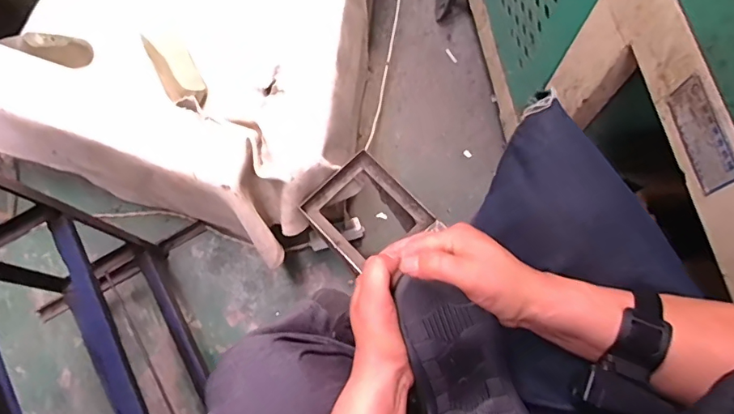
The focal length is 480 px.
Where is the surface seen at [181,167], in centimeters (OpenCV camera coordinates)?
(-35.8, -7.7, 93.4)

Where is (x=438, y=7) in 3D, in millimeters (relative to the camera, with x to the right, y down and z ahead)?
(208, -580, 1409)

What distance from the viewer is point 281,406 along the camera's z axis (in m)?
0.388

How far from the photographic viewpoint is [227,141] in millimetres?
945

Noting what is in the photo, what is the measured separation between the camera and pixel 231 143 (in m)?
0.944

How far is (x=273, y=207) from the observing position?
1066mm

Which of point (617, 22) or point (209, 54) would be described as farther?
point (209, 54)

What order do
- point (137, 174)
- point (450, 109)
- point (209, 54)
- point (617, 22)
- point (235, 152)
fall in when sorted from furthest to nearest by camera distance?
point (450, 109) → point (209, 54) → point (137, 174) → point (235, 152) → point (617, 22)

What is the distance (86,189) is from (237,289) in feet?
1.548

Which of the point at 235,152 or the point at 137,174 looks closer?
the point at 235,152

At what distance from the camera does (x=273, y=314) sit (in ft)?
3.915

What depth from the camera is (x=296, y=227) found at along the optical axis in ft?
3.315

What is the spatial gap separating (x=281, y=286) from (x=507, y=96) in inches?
28.16

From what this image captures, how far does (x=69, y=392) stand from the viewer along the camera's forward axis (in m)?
1.142

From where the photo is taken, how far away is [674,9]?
0.562 metres

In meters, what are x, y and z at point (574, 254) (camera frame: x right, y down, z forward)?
(0.176, 0.040, 0.410)

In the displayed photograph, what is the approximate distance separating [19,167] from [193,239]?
49.2 cm

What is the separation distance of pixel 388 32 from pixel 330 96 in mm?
505

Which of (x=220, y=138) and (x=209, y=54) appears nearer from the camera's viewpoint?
(x=220, y=138)

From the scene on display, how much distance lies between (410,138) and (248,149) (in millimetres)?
527

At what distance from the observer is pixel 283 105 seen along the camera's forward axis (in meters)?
0.972

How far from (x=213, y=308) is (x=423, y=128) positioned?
724 millimetres

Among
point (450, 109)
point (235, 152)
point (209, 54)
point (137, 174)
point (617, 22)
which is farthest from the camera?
point (450, 109)
